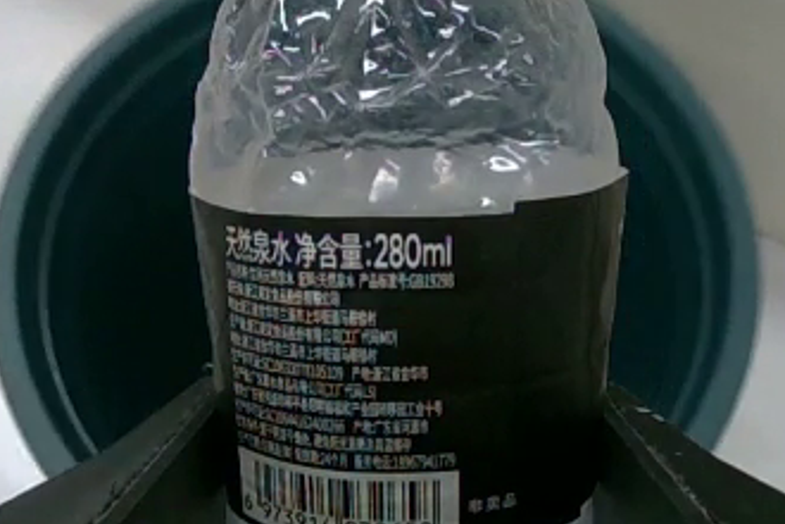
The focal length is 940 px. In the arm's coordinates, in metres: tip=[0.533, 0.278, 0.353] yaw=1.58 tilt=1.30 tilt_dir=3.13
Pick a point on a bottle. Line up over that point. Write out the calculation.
Bottle: pixel (407, 175)
Going straight down, the gripper lands at: (408, 399)
Error right in the picture ≈ -0.002 m
Error up in the picture ≈ 0.011 m
Picture right, in the arm's axes = (cos(yaw), sin(yaw)) = (cos(1.58), sin(1.58)) = (-0.009, 1.000)
Picture up, in the arm's axes = (-sin(yaw), cos(yaw)) = (-1.000, -0.009)
Move = error right * picture right + error up * picture up = -0.002 * (-0.009, 1.000) + 0.011 * (-1.000, -0.009) = (-0.011, -0.002) m
Goal = tip + move = (0.533, 0.278) + (-0.011, -0.002) = (0.522, 0.276) m
Length of the move = sqrt((-0.011)^2 + (-0.002)^2) = 0.011 m
Lined up to begin with (within 0.02 m)? 0.011 < 0.02, so yes
